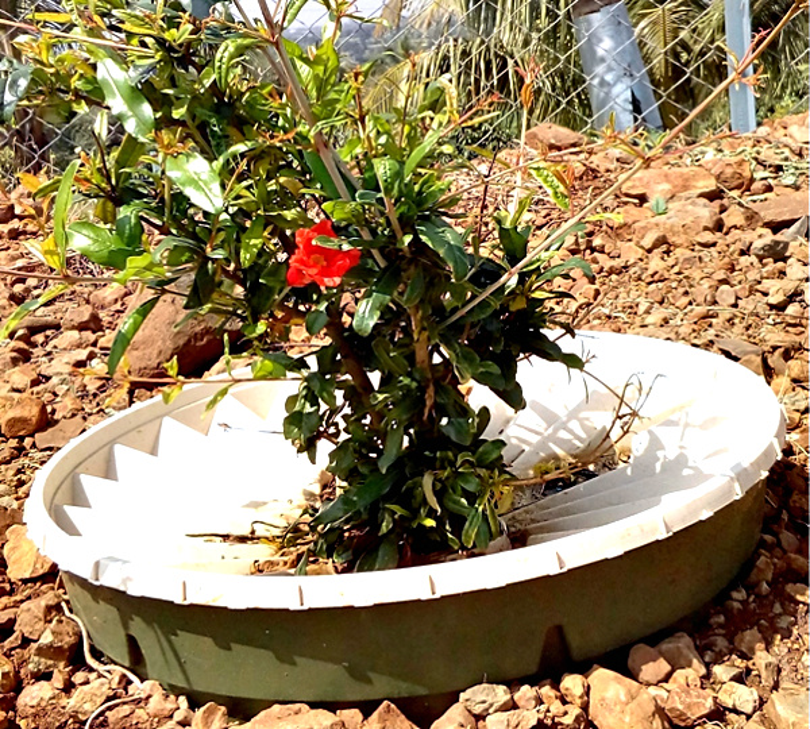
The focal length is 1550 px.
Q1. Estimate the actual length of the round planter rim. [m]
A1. 0.49

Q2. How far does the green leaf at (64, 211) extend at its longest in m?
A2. 0.07

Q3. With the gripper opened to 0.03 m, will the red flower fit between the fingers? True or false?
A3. false

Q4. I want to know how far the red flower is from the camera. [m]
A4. 0.98

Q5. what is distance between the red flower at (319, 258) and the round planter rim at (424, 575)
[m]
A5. 0.22

